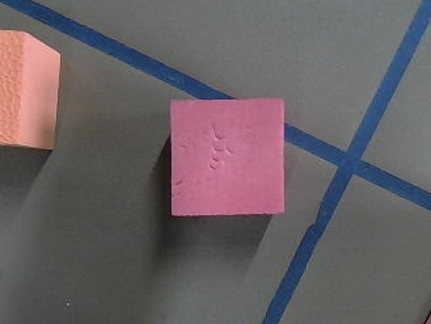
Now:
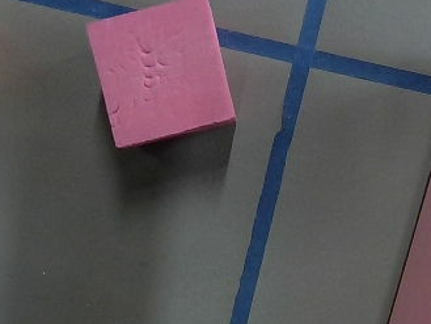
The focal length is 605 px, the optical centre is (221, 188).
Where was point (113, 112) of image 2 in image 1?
[176, 183]
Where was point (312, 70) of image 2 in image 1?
[354, 176]
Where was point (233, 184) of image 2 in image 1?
[261, 262]
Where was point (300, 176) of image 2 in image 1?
[323, 269]
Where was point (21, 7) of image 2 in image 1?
[106, 60]
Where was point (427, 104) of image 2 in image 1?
out of view
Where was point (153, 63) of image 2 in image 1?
[222, 149]
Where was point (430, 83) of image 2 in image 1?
out of view
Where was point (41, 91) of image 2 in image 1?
[106, 138]
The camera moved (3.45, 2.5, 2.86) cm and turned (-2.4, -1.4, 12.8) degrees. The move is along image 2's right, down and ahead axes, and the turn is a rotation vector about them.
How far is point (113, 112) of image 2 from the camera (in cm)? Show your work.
Same point in image 1: (176, 183)
Lens distortion: small
Without the rotation = (176, 183) rotated by (2.4, 1.4, -12.8) degrees = (188, 166)
Disparity in x = 188 − 113 = 75 px
Pixels from centre = 188 − 221 = -33 px
Depth = (focal length × move right − pixels from centre × move ahead) / disparity = (605 × 3.45 − (-33) × 2.86) / 75 = (2087.25 − (-94.38)) / 75 = 2181.63 / 75 = 29.1 cm
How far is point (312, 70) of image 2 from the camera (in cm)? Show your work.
Same point in image 1: (354, 176)
Lens distortion: small
Without the rotation = (354, 176) rotated by (2.4, 1.4, -12.8) degrees = (361, 120)
Disparity in y = 120 − 70 = 50 px
Pixels from centre = 120 − 188 = -68 px
Depth = (focal length × move down − pixels from centre × move ahead) / disparity = (605 × 2.5 − (-68) × 2.86) / 50 = (1512.5 − (-194.48)) / 50 = 1706.98 / 50 = 34.1 cm
